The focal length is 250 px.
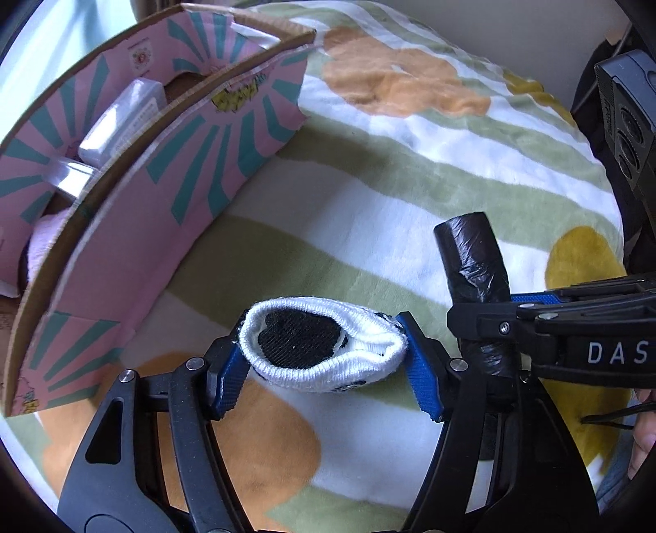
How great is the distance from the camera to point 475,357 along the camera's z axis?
0.343 feet

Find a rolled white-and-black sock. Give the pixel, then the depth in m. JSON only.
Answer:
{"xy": [324, 349], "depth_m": 0.088}

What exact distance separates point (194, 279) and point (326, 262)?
0.291ft

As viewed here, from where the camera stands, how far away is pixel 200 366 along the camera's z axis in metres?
0.072

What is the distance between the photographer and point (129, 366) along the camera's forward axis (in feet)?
0.383

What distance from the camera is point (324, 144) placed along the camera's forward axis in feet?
0.707

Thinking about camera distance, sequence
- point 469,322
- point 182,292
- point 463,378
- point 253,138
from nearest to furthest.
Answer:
1. point 463,378
2. point 469,322
3. point 182,292
4. point 253,138

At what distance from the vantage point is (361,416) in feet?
0.404

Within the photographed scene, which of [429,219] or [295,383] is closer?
[295,383]

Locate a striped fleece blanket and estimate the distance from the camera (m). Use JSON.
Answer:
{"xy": [410, 164], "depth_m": 0.219}

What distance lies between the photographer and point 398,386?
0.132 m

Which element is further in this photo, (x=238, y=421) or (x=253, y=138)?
(x=253, y=138)

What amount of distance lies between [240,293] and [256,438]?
3.54 inches

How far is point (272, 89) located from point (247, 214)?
0.090 meters

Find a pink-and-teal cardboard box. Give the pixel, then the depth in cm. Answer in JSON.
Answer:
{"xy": [164, 213], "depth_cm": 11.7}

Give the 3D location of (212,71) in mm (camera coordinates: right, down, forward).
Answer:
(-125, -195, 199)

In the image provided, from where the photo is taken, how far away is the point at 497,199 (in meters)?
0.198

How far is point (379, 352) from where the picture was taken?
87 millimetres

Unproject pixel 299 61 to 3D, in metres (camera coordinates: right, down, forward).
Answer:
(-0.021, -0.135, 0.141)
